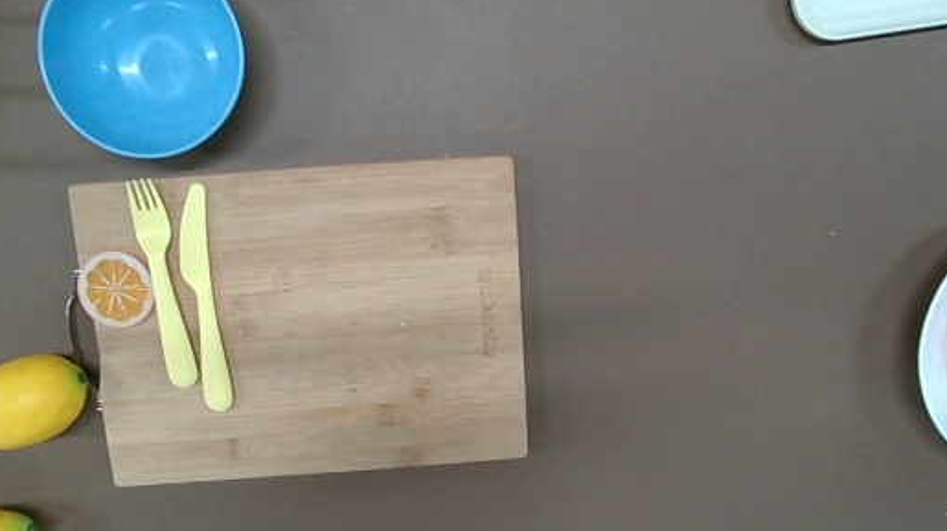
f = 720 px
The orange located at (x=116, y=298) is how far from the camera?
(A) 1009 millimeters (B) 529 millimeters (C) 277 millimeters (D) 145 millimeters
B
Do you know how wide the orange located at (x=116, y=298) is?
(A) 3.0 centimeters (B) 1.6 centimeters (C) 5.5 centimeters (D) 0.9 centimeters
C
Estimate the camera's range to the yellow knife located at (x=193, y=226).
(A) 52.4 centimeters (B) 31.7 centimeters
A
